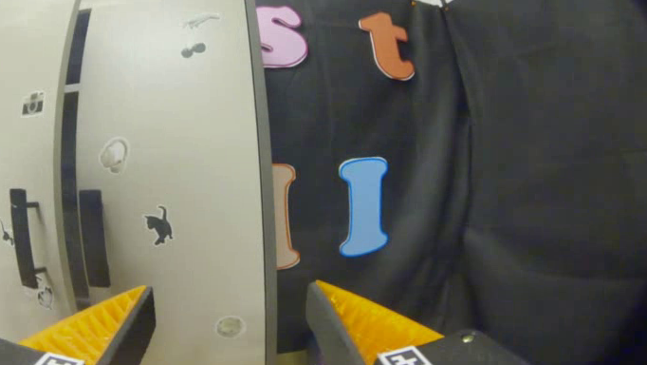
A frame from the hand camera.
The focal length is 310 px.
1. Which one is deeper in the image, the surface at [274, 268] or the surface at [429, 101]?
That would be the surface at [429, 101].
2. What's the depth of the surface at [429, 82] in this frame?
I'd estimate 95.7 centimetres.
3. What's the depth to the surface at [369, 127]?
The camera is 87.7 centimetres from the surface at [369, 127].
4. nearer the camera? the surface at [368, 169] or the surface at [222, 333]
The surface at [222, 333] is closer.
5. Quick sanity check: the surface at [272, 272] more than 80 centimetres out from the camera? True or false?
false
